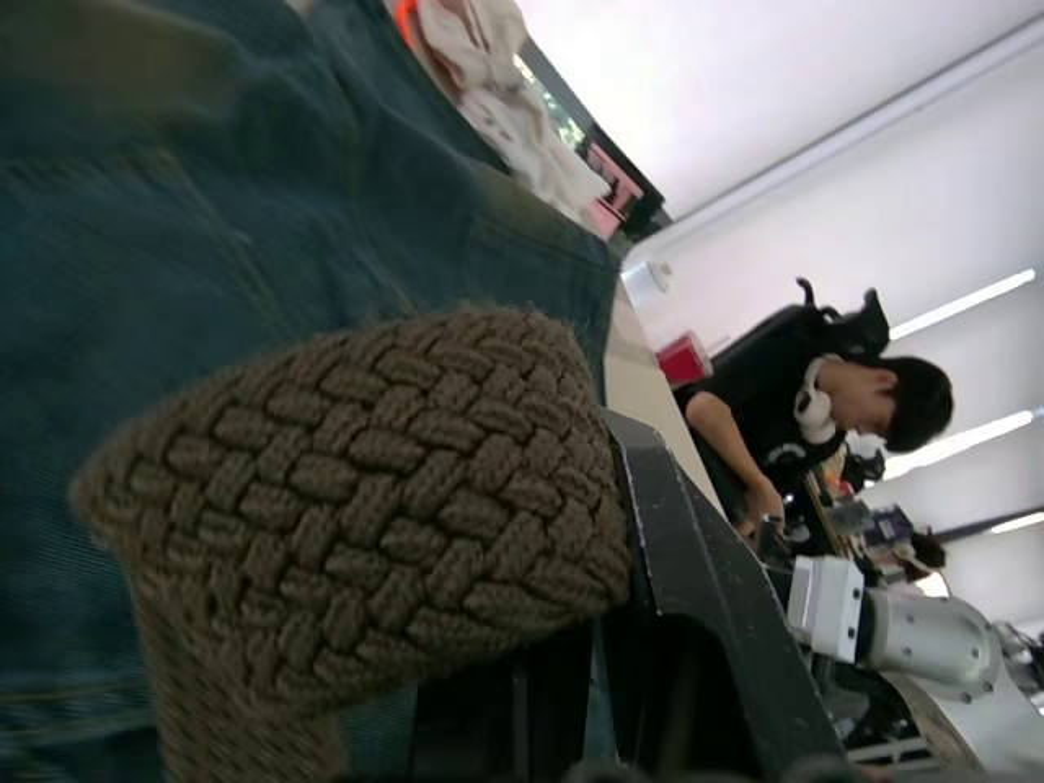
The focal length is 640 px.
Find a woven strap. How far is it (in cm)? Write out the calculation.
Location: (376, 509)
Opposite edges: (297, 348), (419, 678)
Size in pixels = sqrt((419 - 297)^2 + (678 - 348)^2) = 352 px
Actual size: about 3.5 cm
Distance = focal length * actual size / size in pixels = 640 * 3.5 / 352 = 6.4 cm
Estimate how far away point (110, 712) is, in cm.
13.2
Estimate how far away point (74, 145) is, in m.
0.189
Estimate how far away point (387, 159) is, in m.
0.323
